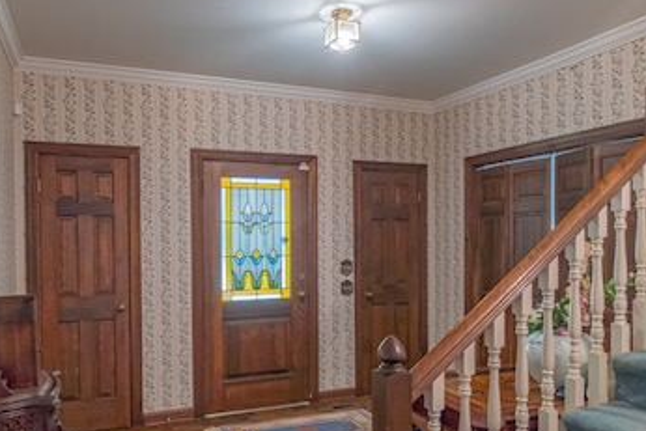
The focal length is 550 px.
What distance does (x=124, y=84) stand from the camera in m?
3.91

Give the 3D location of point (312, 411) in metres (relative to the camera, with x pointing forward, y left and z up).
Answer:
(4.20, 0.09, -1.55)

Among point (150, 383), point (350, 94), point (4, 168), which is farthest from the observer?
point (350, 94)

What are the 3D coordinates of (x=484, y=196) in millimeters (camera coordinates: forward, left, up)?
(4535, -1287, 133)

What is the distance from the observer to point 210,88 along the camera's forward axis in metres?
4.17

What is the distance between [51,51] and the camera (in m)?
3.51

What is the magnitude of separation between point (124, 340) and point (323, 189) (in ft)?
6.41

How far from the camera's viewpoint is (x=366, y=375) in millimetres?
4600

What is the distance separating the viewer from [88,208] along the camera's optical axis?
3.78m

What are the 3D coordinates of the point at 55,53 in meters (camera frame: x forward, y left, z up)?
(3.55, 1.75, 1.04)

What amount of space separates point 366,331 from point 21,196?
9.41ft

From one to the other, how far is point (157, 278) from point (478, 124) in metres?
2.80

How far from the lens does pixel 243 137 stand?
4265 mm

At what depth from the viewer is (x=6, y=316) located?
2.22 m

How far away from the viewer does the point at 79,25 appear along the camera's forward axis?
3.08 meters

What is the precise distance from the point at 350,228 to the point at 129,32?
2.27 meters

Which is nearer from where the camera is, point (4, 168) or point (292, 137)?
point (4, 168)

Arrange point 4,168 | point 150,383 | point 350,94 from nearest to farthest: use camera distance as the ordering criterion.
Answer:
1. point 4,168
2. point 150,383
3. point 350,94

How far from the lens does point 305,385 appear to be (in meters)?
4.36

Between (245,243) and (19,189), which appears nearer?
(19,189)

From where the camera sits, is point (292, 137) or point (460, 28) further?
point (292, 137)

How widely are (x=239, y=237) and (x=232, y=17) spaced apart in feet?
5.68

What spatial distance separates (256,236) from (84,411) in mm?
1778
